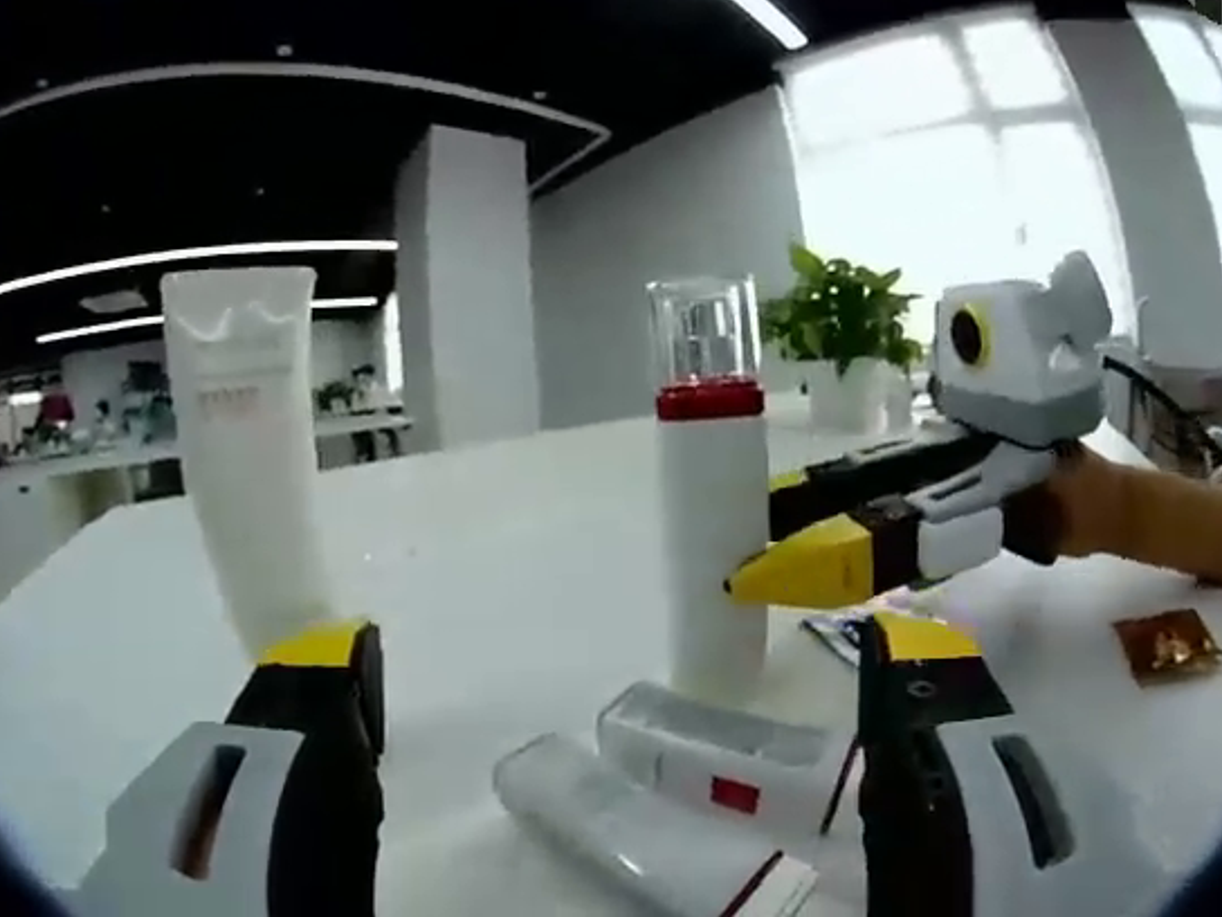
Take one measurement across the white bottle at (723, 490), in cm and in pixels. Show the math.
Physical size ~ 3.6 cm
Edges: (662, 493), (768, 488)
Apparent size = sqrt((768 - 662)**2 + (493 - 488)**2) = 106 px
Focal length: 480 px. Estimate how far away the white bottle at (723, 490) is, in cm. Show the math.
Distance = focal length * physical size / apparent size = 480 * 3.6 / 106 = 16.3 cm
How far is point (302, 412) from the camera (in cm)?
14.3
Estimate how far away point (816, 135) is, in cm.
219.3
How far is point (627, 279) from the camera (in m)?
3.385
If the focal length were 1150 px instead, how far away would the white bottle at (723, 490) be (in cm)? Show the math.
Distance = focal length * physical size / apparent size = 1150 * 3.6 / 106 = 39.1 cm
